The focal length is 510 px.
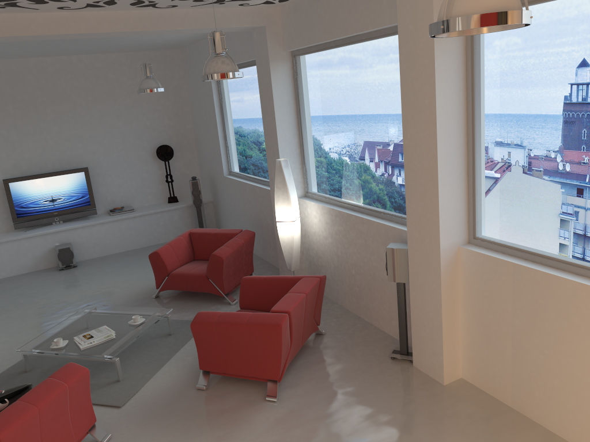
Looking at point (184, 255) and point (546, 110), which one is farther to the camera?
point (184, 255)

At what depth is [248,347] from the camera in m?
4.43

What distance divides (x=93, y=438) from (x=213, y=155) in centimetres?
597

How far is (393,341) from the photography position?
16.9 feet

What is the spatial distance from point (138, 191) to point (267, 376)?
636 cm

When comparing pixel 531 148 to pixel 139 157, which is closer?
pixel 531 148

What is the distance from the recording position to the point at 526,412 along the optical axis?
385cm

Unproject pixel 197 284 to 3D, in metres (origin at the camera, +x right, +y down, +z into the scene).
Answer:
(-1.24, 0.81, 6.52)

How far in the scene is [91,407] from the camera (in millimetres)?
4051

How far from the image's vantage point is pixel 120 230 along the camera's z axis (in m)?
9.22

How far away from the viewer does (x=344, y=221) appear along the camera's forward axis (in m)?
5.66

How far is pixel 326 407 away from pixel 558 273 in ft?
6.80

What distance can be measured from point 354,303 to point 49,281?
5091 millimetres

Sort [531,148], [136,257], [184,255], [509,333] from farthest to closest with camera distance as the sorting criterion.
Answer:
[136,257] > [184,255] > [509,333] > [531,148]

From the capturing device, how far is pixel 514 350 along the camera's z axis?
383cm

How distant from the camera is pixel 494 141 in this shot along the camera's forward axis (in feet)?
12.4

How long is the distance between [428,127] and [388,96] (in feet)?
3.24

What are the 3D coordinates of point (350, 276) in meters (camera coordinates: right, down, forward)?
(0.63, 0.63, 5.78)

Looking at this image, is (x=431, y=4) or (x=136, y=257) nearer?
(x=431, y=4)

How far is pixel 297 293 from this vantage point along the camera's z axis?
4.71 meters

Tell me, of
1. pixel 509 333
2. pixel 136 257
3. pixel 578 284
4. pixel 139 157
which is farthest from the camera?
pixel 139 157

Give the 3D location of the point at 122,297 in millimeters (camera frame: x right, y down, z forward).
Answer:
(-2397, 1060, 7097)

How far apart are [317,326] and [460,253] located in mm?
1755
